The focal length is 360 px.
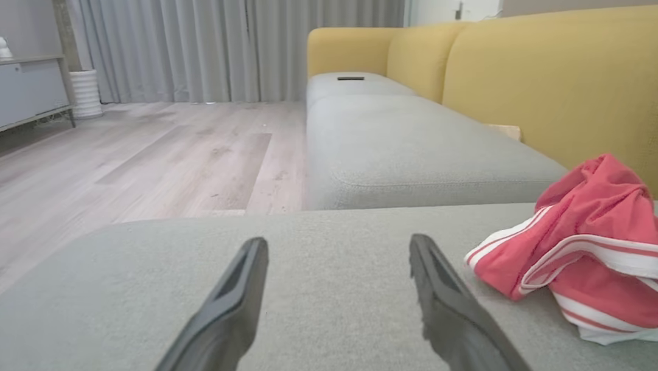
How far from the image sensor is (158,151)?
213.4 centimetres

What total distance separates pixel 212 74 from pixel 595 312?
12.936ft

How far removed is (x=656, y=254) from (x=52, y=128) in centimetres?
341.8

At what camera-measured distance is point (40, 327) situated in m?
0.295

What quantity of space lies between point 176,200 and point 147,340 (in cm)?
127.2

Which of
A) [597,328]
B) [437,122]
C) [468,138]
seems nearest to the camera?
[597,328]

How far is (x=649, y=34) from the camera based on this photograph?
66.7 centimetres

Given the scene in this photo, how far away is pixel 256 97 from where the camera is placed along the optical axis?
3848 mm

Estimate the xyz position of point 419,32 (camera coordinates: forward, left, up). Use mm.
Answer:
(2127, -523, 882)

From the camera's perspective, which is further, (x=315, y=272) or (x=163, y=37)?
(x=163, y=37)

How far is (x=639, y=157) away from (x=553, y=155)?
0.747 feet

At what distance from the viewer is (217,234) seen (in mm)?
438

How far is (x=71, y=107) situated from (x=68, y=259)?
2.889 meters

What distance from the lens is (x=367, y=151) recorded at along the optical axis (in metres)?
0.819

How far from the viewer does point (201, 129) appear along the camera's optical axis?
8.708 ft

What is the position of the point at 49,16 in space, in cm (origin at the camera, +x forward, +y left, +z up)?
(283.6, 215.9, 130.7)

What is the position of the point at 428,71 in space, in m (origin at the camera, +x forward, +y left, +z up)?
(1.855, -0.504, 0.573)

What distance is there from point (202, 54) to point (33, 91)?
1659 mm

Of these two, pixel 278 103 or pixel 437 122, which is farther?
pixel 278 103

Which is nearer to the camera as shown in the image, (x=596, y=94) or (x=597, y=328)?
(x=597, y=328)

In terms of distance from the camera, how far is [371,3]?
3.598 m

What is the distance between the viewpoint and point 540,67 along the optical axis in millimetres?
975

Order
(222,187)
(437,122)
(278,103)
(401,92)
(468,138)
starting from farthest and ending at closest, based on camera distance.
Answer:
(278,103) > (401,92) > (222,187) > (437,122) > (468,138)
